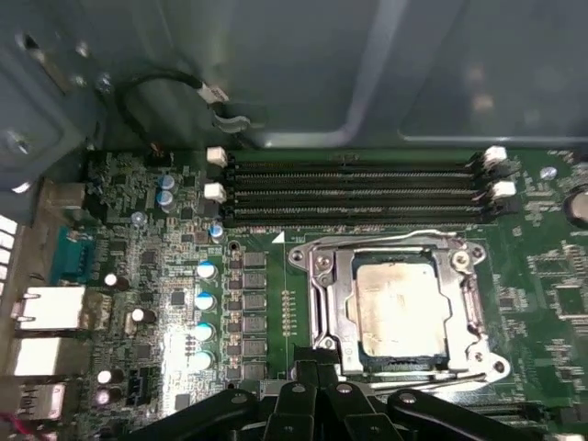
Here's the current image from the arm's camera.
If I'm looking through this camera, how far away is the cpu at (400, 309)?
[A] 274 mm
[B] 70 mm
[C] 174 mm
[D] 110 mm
C

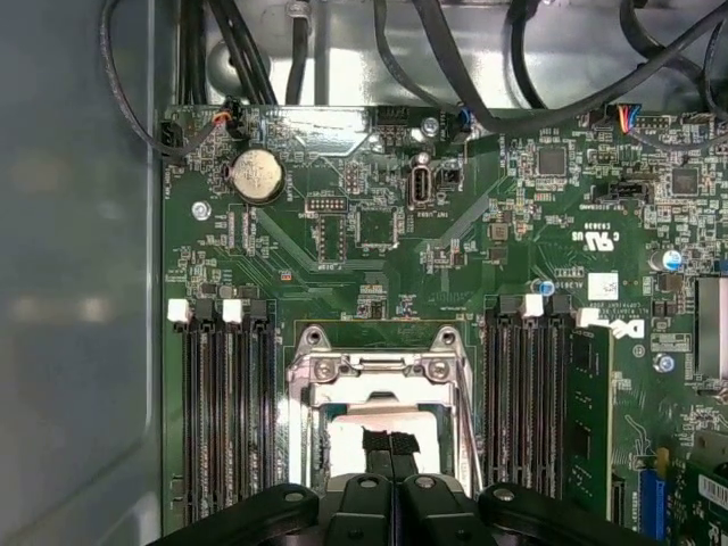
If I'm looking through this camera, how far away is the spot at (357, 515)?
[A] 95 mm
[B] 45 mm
A

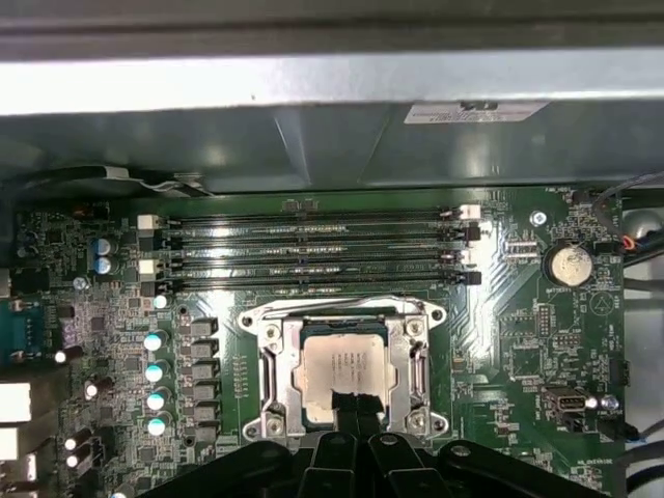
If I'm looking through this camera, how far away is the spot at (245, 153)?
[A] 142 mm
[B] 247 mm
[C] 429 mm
A

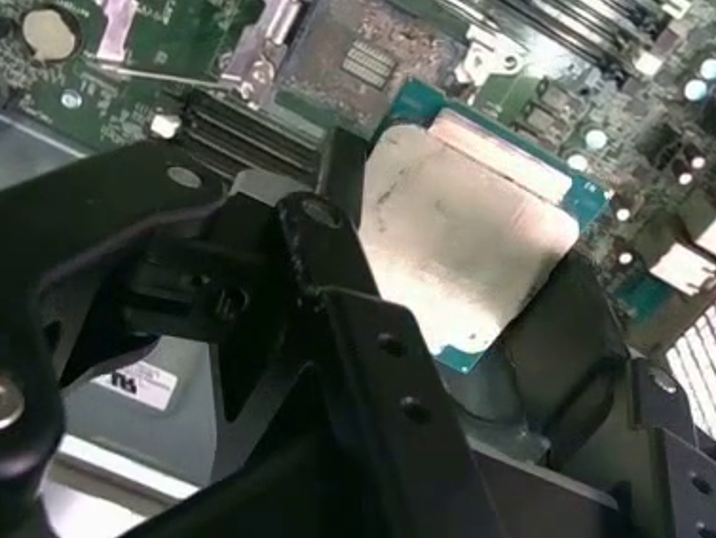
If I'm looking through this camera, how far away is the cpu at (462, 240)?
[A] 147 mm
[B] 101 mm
A

